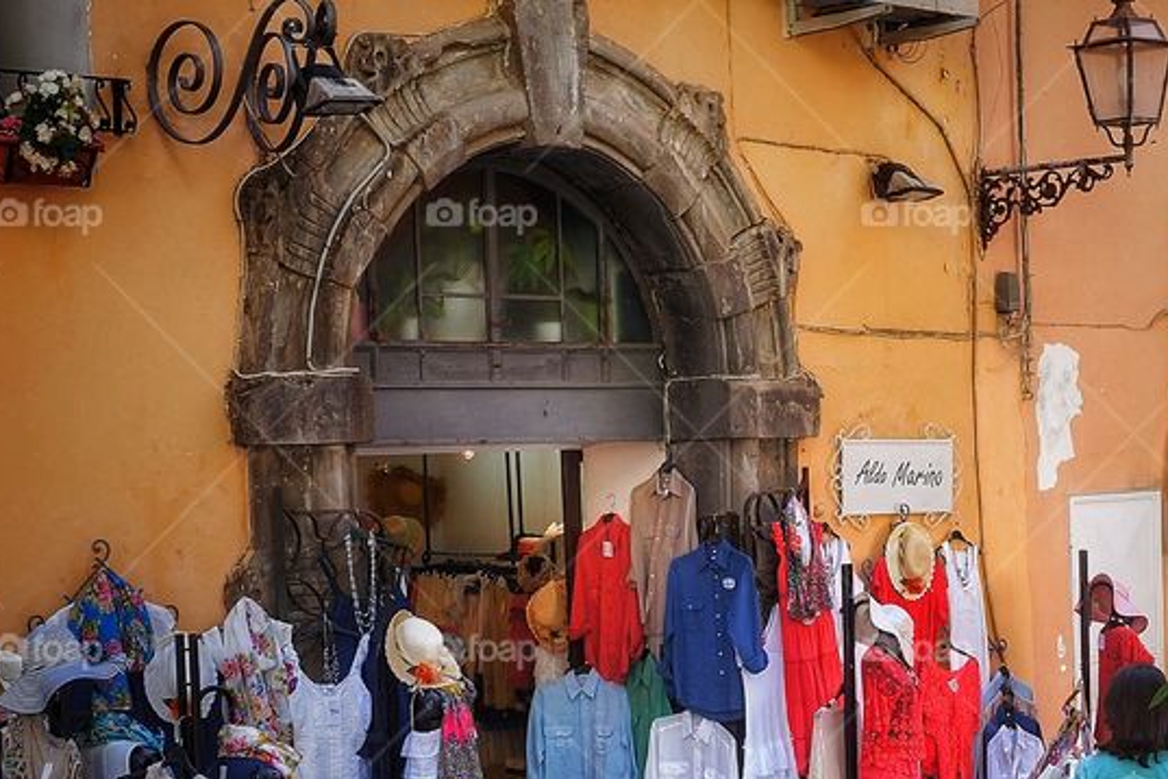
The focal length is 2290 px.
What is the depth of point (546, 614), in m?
11.25
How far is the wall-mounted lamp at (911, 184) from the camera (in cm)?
1176.6
